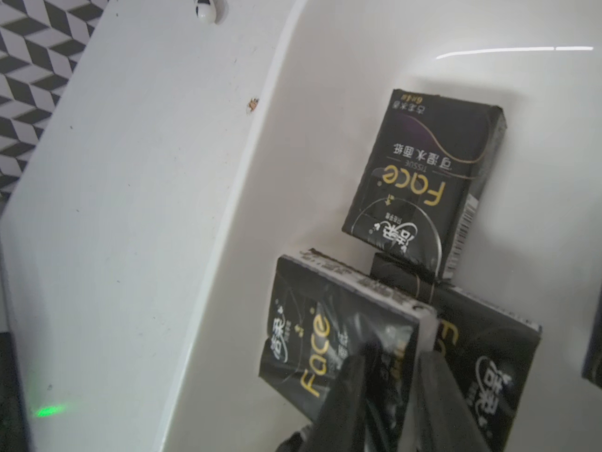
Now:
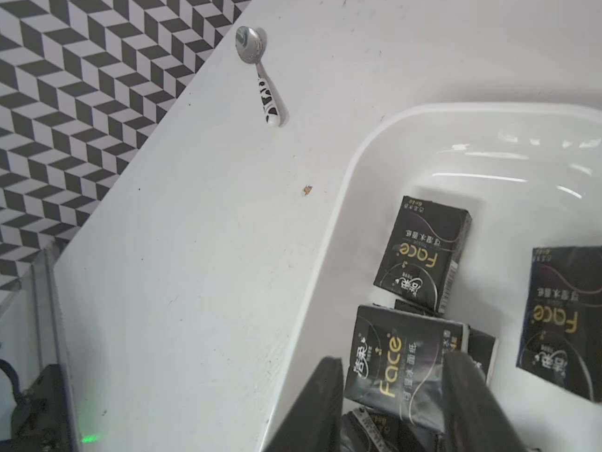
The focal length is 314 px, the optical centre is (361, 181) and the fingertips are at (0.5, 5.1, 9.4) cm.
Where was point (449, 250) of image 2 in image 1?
[466, 176]
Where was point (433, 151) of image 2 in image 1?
[442, 12]
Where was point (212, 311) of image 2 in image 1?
[150, 269]
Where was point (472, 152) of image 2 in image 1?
[510, 4]
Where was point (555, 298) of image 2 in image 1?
out of view
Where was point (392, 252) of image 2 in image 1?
[371, 180]
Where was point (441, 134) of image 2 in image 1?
out of view
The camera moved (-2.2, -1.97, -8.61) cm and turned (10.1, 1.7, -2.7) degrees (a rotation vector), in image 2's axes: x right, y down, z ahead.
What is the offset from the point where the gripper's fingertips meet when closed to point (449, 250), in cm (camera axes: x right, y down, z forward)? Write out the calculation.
Same point in image 1: (466, 176)
Lens distortion: small, but non-square pixels can throw off triangulation
Estimated depth ≈ 19.5 cm
Right of the camera ≈ 5.5 cm
Down from the camera ≈ 4.0 cm
Offset = (right, down, depth) − fingertips = (5.5, 4.0, 19.5) − (0.5, 5.1, 9.4) = (5.0, -1.1, 10.1) cm
Would the fingertips close on that exact spot? no
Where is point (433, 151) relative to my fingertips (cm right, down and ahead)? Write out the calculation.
Same point in image 1: (442, 12)
Lens distortion: small
Corrected for the turn = (442, 12) rotated by (-10.1, -1.7, 2.7) degrees = (433, 82)
Parallax in y = 82 − 151 = -69 px
Pixels from centre = 82 − 181 = -99 px
Depth = (focal length × move down − pixels from centre × move ahead) / parallax = (314 × (-1.97) − (-99) × (-8.61)) / (-69) = (-618.58 − 852.39) / (-69) = -1470.97 / (-69) = 21.3 cm
Right of the camera = (x − centre x) × depth / focal length = (433 − 361) × 21.3 / 314 = 4.9 cm
Down from the camera = (y − centre y) × depth / focal length = (151 − 181) × 21.3 / 314 = -2.0 cm
Offset = (right, down, depth) − fingertips = (4.9, -2.0, 21.3) − (0.5, 5.1, 9.4) = (4.4, -7.1, 11.9) cm
Would the fingertips close on that exact spot? no
